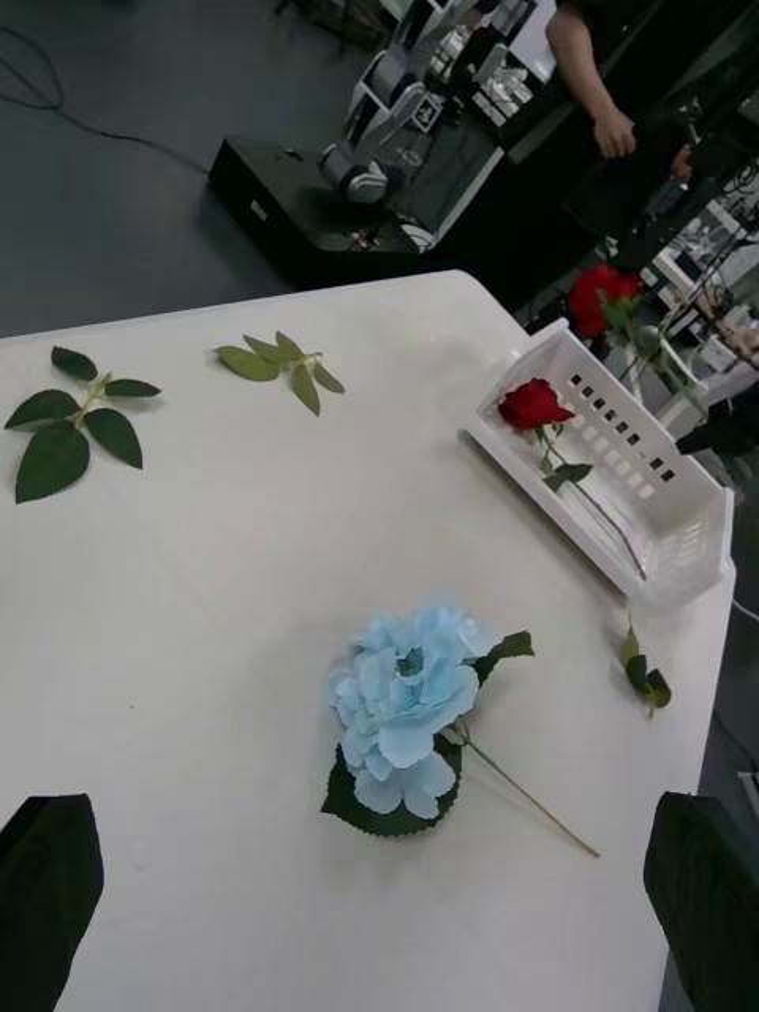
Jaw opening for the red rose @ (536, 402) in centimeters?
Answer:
7.4 cm
